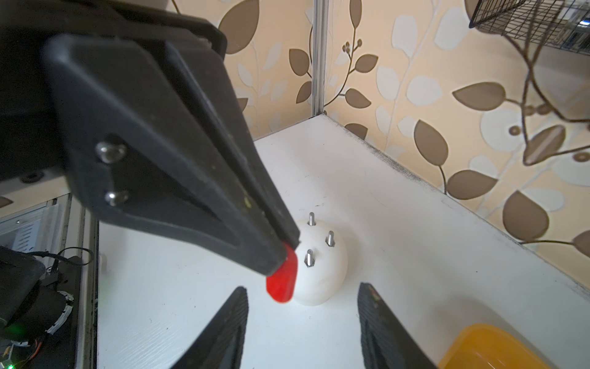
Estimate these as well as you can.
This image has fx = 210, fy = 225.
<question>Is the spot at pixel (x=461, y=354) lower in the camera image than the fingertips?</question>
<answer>yes</answer>
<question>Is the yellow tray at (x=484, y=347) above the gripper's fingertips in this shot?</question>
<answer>no</answer>
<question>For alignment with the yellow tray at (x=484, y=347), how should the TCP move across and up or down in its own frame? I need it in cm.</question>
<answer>25.8cm right, 23.9cm down</answer>
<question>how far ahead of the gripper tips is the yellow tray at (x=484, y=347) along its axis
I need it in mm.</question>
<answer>approximately 101mm</answer>
